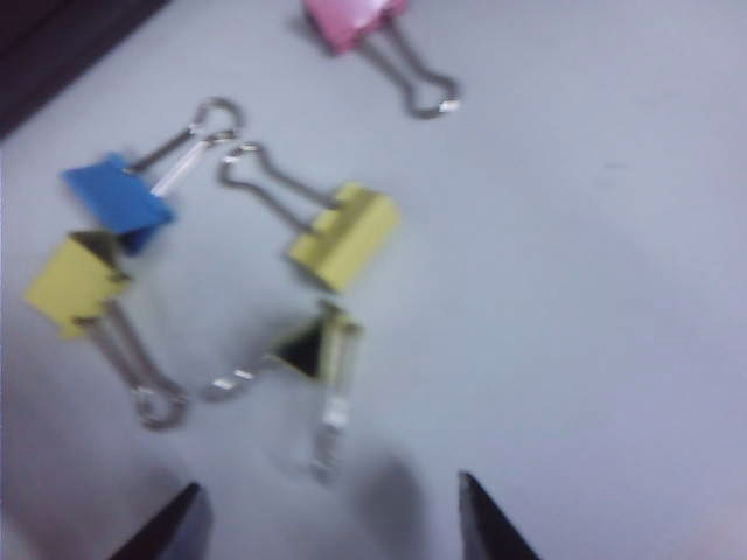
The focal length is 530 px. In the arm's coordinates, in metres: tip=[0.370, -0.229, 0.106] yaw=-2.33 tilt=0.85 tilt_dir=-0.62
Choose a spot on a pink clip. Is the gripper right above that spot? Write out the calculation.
Pink clip: at (343, 20)
Spot straight below the gripper: (360, 488)
Error right in the image ≈ -0.007 m
Error up in the image ≈ 0.121 m
Image right, in the arm's axes = (cos(yaw), sin(yaw)) = (cos(-2.33), sin(-2.33)) = (-0.688, -0.725)
Image up, in the arm's axes = (-sin(yaw), cos(yaw)) = (0.725, -0.688)
Move = error right · image right + error up · image up = -0.007 · (-0.688, -0.725) + 0.121 · (0.725, -0.688) = (0.093, -0.078) m
Target = tip + move = (0.370, -0.229) + (0.093, -0.078) = (0.463, -0.307) m
Distance to move = √(0.093² + (-0.078)²) = 0.121 m
Lined up (within 0.02 m)? 0.121 ≥ 0.02, so no
